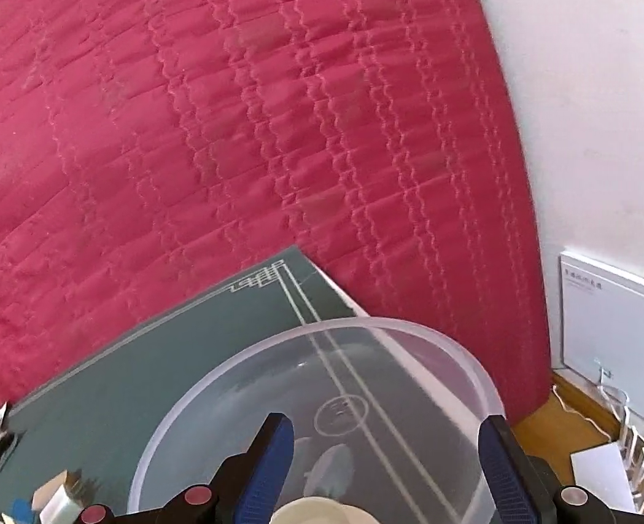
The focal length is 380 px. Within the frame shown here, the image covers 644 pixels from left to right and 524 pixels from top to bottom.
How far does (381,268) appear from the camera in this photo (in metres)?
0.657

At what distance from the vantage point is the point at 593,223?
59.9 cm

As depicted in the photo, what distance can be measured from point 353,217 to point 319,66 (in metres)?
0.263

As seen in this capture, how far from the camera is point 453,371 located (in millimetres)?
204

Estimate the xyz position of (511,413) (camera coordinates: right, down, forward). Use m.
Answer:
(0.500, 0.398, 0.858)

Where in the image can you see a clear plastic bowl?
[444, 348]

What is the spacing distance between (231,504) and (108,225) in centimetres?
57.3

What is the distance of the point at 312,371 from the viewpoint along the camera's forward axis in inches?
11.04

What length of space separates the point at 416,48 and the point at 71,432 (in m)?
0.770

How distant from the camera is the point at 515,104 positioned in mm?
666

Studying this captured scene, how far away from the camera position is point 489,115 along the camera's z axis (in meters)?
0.649

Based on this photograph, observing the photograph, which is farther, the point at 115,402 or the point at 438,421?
the point at 115,402

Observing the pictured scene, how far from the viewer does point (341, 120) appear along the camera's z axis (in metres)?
0.589

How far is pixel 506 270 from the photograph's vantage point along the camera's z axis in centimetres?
73.8

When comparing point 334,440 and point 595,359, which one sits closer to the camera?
point 334,440

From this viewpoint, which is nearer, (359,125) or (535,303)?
(359,125)

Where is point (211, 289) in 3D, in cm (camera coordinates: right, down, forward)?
(-17.3, 3.9, 57.5)

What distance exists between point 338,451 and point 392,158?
1.709 feet

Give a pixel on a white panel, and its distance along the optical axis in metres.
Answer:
[635,348], 0.553 metres
